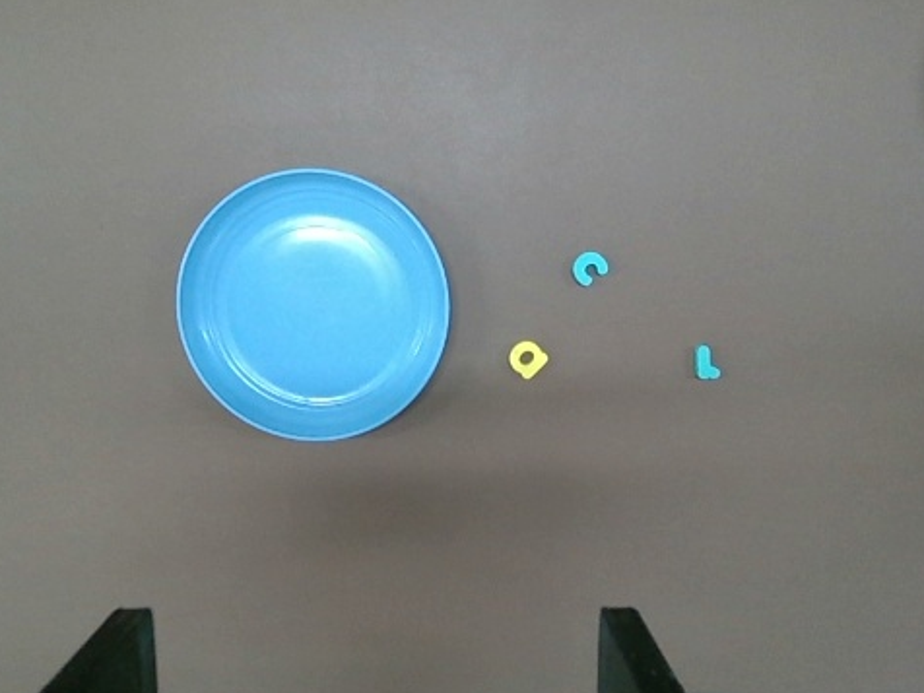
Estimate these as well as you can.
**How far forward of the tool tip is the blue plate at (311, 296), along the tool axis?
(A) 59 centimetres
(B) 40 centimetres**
(B) 40 centimetres

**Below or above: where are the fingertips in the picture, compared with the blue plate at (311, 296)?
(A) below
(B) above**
(A) below

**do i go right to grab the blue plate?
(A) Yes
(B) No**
(B) No

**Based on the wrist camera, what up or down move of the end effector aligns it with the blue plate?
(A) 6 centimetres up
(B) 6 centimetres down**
(A) 6 centimetres up

